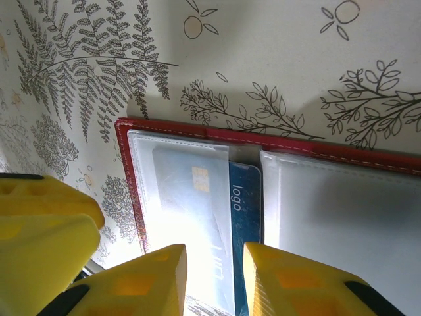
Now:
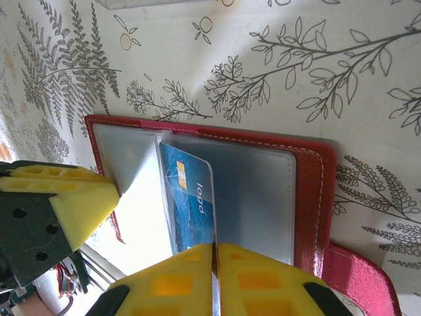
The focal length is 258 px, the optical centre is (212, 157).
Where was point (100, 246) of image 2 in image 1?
[105, 263]
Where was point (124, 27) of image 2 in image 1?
[194, 7]
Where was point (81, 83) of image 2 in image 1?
[108, 76]
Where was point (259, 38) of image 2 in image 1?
out of view
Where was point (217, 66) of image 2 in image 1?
[352, 73]
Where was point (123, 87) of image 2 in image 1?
[177, 86]
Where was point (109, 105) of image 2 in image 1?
[150, 108]
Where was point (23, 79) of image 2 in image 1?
[19, 64]
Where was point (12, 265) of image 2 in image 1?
out of view
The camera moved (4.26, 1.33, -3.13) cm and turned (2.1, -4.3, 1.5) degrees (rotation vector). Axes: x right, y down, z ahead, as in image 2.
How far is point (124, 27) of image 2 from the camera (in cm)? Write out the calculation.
Match in image 1: (194, 7)
Lens distortion: small
With the camera's turn undone = (194, 7) rotated by (-2.1, 4.3, -1.5) degrees = (210, 20)
Parallax in x = 210 - 124 = 86 px
Pixels from centre = 210 - 212 = -2 px
Depth = (focal length × move right - pixels from centre × move ahead) / parallax = (258 × 4.26 - (-2) × (-3.13)) / 86 = (1099.08 - 6.26) / 86 = 1092.82 / 86 = 12.7 cm
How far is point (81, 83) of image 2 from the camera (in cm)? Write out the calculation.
Match in image 1: (108, 76)
Lens distortion: small
With the camera's turn undone = (108, 76) rotated by (-2.1, 4.3, -1.5) degrees = (129, 91)
Parallax in x = 129 - 81 = 48 px
Pixels from centre = 129 - 212 = -83 px
Depth = (focal length × move right - pixels from centre × move ahead) / parallax = (258 × 4.26 - (-83) × (-3.13)) / 48 = (1099.08 - 259.79) / 48 = 839.29 / 48 = 17.5 cm
